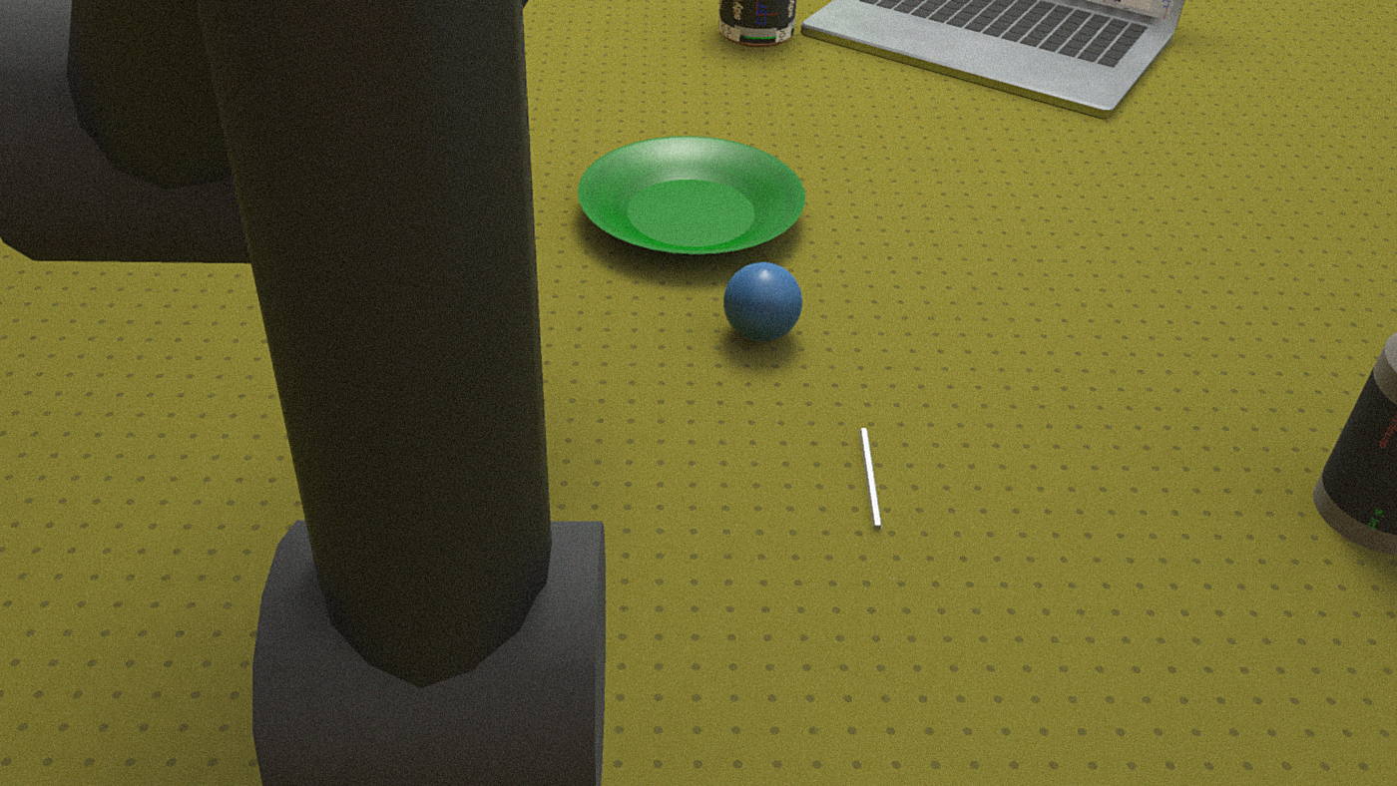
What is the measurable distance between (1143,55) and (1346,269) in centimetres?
34.5

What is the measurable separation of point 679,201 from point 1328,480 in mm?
490

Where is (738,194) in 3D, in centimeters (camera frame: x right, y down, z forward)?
(3.2, -15.6, 96.0)

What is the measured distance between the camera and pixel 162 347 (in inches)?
31.35

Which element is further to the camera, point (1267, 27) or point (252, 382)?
point (1267, 27)

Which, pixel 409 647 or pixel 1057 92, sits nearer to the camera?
pixel 409 647

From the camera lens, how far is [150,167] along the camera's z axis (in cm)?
38.1

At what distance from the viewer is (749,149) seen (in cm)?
97.9

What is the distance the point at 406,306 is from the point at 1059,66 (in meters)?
0.988

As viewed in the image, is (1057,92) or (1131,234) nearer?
(1131,234)

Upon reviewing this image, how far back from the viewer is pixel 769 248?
0.909 meters

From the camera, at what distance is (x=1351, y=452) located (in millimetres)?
681

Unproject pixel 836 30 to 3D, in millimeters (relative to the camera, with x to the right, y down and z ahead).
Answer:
(133, -350, 1185)

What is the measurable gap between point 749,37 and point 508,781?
3.044 feet

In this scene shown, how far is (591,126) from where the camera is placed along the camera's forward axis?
104.6 centimetres

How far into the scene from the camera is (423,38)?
0.818ft

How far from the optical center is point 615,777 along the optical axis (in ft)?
1.854
